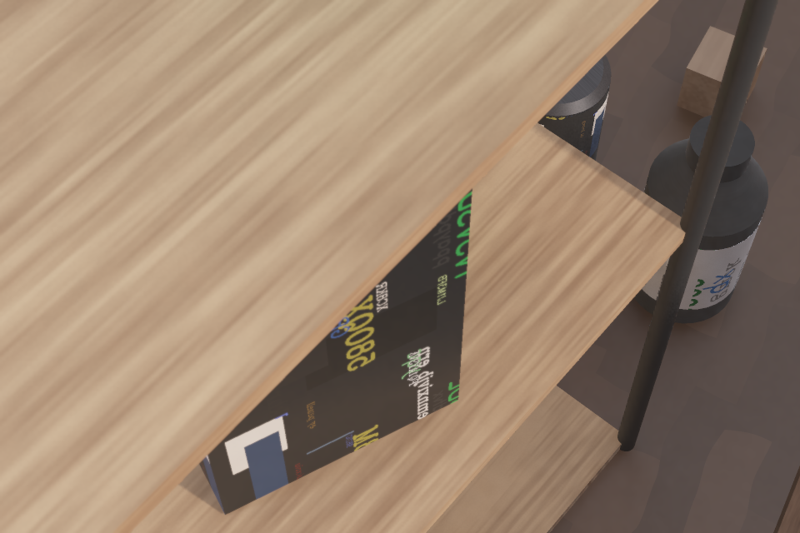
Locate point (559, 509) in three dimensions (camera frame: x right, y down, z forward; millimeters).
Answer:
(77, 118, 709)

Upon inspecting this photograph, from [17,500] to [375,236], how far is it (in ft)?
0.312

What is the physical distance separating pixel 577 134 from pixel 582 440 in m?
0.153

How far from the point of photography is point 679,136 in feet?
2.728

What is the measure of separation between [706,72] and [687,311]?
0.471ft

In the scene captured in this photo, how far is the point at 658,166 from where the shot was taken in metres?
0.709

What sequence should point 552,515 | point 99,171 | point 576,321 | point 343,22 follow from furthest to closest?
point 552,515 > point 576,321 > point 343,22 > point 99,171

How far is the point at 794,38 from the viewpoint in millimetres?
868

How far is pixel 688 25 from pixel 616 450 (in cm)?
28.6

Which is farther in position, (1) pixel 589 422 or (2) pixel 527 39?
(1) pixel 589 422

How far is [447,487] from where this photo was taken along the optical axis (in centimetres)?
50.5

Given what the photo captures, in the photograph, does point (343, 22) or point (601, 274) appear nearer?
point (343, 22)

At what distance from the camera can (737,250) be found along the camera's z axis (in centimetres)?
71.3

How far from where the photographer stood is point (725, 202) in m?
0.688

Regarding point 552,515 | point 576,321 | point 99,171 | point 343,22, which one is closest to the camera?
point 99,171

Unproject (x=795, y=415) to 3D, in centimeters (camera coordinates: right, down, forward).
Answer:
(20.1, 7.5, 74.1)

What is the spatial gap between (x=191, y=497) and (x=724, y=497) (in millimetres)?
318

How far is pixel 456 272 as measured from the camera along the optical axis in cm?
44.1

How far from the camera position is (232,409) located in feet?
0.999

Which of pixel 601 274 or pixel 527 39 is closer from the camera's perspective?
pixel 527 39

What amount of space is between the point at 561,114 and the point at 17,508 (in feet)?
1.410

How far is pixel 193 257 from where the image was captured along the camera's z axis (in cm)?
32.3

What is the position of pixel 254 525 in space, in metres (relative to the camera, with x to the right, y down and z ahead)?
(-0.050, 0.088, 0.498)
